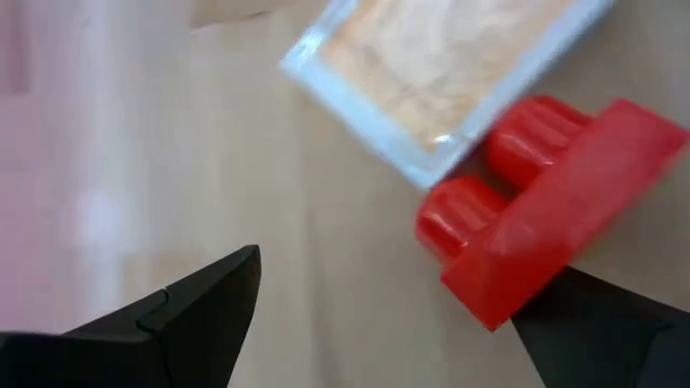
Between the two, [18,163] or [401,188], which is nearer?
[401,188]

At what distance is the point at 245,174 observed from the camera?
0.141 m

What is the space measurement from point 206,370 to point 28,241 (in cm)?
15.1

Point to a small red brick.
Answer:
[539, 216]

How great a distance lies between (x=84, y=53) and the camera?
0.160m

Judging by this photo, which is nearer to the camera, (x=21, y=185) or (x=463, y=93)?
(x=463, y=93)

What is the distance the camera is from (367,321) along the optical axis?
0.421ft

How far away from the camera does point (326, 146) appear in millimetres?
134

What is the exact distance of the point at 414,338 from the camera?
125mm

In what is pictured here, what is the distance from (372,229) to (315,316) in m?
0.040

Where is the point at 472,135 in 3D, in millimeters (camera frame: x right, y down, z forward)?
(36, -18, 101)

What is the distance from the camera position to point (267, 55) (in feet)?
0.461

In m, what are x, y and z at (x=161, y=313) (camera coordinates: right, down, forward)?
(-0.034, 0.021, 0.064)

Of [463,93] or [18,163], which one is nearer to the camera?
[463,93]

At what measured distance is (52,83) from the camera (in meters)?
0.163

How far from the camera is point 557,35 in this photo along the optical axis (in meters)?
0.099

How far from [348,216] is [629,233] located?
93 millimetres

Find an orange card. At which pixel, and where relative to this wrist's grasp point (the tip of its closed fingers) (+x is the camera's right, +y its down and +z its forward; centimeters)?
(442, 74), offset (1.9, -5.6, -0.4)

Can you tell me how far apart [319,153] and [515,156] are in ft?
0.232
